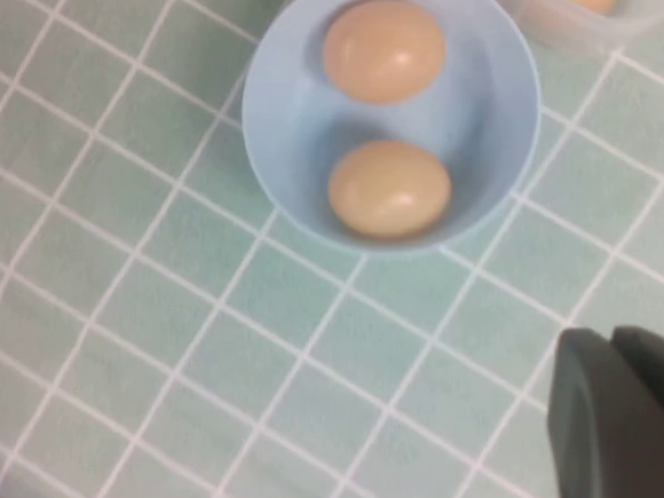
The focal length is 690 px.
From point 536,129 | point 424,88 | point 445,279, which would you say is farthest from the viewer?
point 445,279

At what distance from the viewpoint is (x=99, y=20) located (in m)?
0.341

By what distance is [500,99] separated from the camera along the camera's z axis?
12.00 inches

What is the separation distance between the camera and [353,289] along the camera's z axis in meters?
0.330

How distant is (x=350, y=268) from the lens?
1.081ft

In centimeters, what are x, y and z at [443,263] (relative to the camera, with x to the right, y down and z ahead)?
(5.3, 0.7, 32.6)

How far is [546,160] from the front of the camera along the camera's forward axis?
0.321m

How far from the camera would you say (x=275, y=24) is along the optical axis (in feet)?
0.933

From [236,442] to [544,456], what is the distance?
14.4 centimetres

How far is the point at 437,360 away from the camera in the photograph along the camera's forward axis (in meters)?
0.326

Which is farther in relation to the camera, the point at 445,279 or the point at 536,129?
the point at 445,279

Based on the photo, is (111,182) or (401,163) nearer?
(401,163)

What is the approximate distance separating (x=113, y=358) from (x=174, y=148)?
0.107 meters

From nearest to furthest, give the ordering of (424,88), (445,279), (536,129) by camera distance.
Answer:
(536,129) < (424,88) < (445,279)

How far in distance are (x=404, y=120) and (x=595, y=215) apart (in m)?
0.098

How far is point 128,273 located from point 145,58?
0.105 meters

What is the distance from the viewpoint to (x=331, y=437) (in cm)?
32.9

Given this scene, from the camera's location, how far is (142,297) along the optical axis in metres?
0.338

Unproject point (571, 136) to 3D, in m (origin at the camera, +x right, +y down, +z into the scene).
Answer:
(0.111, -0.052, 0.320)

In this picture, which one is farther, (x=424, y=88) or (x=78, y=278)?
(x=78, y=278)

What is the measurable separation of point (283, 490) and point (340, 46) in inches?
8.12

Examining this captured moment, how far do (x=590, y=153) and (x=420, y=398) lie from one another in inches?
5.44

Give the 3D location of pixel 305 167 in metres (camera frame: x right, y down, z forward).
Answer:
(-0.013, -0.038, 0.324)
